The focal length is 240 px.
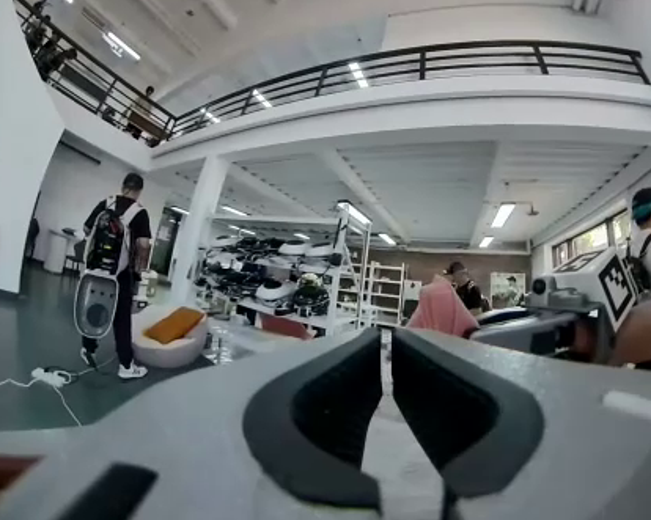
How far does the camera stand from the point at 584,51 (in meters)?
0.951

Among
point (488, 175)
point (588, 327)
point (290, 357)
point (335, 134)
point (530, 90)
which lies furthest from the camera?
point (488, 175)

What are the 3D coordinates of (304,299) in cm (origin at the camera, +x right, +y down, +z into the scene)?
(-18.9, 34.6, 216.6)

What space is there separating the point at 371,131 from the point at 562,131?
1.641 metres

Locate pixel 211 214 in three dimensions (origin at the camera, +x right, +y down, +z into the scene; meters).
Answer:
(-1.503, -0.545, 3.072)

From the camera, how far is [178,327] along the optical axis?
2408 mm

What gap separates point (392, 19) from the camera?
2.260 m

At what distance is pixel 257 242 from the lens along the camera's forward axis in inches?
102.25

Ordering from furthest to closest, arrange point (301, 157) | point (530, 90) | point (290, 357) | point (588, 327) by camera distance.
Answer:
point (301, 157), point (530, 90), point (588, 327), point (290, 357)

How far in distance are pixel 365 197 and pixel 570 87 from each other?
320.0 cm

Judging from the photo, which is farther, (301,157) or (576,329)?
(301,157)

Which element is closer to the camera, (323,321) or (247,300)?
(323,321)

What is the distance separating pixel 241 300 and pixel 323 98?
86.71 inches

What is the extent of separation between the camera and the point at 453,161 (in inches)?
95.61

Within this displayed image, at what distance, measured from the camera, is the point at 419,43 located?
201.9cm

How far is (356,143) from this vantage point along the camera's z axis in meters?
2.113

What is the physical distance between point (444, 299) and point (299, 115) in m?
2.633

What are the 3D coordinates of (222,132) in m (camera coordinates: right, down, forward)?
(-1.484, -1.649, 2.958)

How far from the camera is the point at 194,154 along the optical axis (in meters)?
3.393

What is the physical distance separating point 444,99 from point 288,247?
196.8 centimetres

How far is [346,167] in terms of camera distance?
3126mm

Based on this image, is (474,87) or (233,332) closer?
(474,87)

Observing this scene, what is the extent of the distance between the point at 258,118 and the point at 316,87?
85.4 cm
